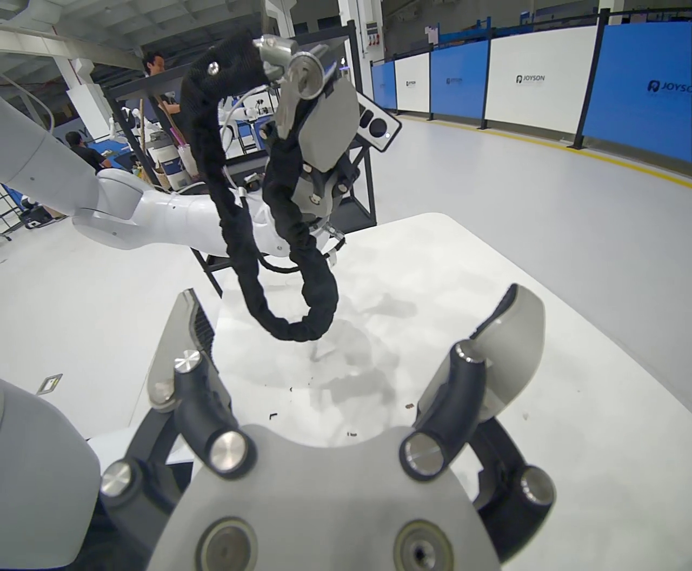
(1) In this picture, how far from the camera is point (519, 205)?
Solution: 1.980 m
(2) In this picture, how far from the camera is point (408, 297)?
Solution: 0.486 m
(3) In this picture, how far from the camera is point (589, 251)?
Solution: 1.455 m
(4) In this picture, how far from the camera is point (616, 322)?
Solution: 1.085 m
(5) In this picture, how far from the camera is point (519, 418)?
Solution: 0.295 m
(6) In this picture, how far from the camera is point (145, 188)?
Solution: 0.389 m
